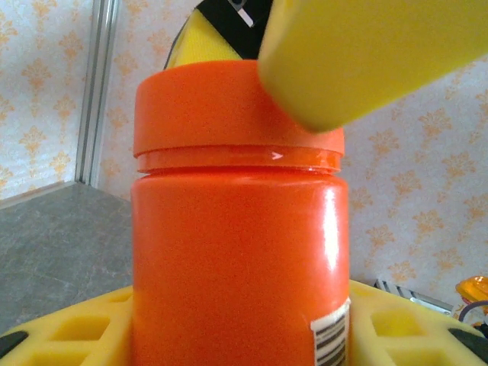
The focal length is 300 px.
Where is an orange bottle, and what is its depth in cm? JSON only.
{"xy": [237, 266], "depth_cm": 5.3}
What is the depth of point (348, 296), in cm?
6.8
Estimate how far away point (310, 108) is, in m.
0.05
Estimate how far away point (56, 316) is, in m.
0.07
